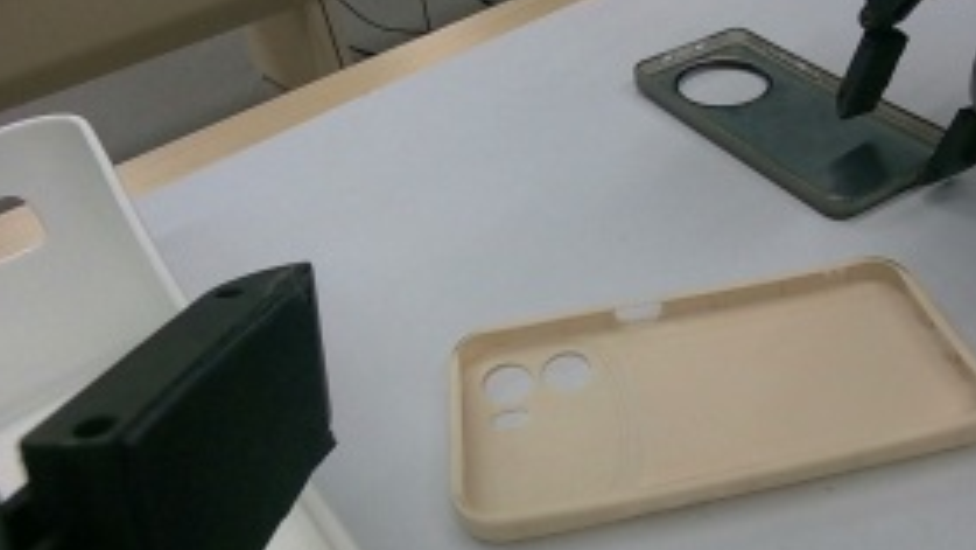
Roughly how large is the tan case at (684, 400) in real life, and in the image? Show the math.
True span ≈ 17.2 cm
Endpoints: (453, 445), (965, 347)
Span in the image = √((965 - 453)² + (445 - 347)²) = 521 px
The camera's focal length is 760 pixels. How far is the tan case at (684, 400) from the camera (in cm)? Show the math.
Distance from the camera = focal length · true span / span in the image = 760 · 17.2 / 521 = 25.1 cm
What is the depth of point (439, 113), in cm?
43.8
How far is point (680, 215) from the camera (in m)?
0.338
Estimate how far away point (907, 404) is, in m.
0.243
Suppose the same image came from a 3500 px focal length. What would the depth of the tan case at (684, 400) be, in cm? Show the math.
Distance from the camera = focal length · true span / span in the image = 3500 · 17.2 / 521 = 115.5 cm
